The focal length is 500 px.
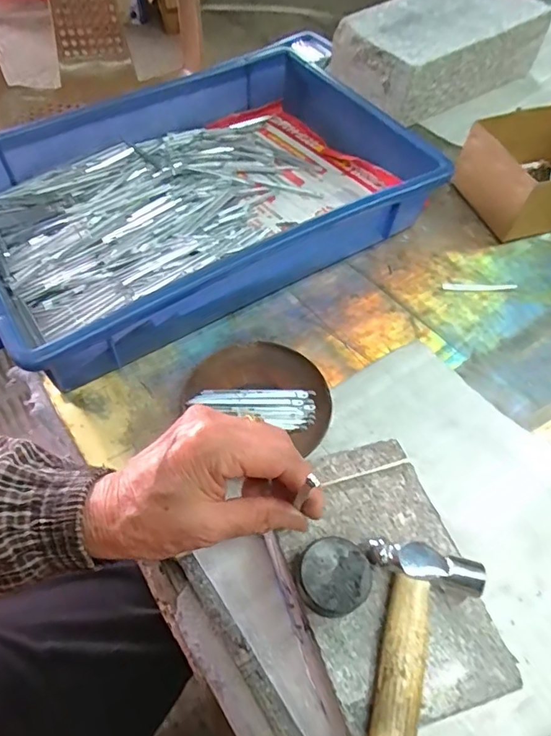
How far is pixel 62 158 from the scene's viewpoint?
0.53 metres

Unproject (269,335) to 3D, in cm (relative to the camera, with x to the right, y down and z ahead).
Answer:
(-0.6, -2.9, 45.6)

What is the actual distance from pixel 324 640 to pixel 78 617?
8.02 inches

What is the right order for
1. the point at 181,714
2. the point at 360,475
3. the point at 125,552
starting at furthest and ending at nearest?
the point at 181,714 → the point at 360,475 → the point at 125,552

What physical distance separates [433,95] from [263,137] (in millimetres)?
215

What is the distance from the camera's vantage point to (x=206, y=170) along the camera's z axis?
0.56 m

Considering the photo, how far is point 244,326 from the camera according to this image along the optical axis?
18.13 inches

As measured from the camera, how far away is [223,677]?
309mm

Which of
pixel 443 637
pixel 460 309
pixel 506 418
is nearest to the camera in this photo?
pixel 443 637

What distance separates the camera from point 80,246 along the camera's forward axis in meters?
0.46

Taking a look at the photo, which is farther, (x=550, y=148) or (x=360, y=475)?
(x=550, y=148)

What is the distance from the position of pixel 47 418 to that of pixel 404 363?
0.31 metres

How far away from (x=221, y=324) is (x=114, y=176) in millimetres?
204

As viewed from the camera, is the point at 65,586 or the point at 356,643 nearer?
the point at 356,643

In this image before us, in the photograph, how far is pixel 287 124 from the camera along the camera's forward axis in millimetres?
624

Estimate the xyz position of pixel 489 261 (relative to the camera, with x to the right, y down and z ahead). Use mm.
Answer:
(216, -108, 518)

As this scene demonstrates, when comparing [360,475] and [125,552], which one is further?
[360,475]

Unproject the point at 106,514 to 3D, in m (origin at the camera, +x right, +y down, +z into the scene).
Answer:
(-0.084, 0.072, 0.239)

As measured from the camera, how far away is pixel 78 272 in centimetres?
45.2

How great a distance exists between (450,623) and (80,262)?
408 mm

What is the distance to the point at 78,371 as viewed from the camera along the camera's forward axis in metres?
0.40

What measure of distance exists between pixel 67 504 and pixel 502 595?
0.947ft

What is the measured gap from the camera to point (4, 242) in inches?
18.73
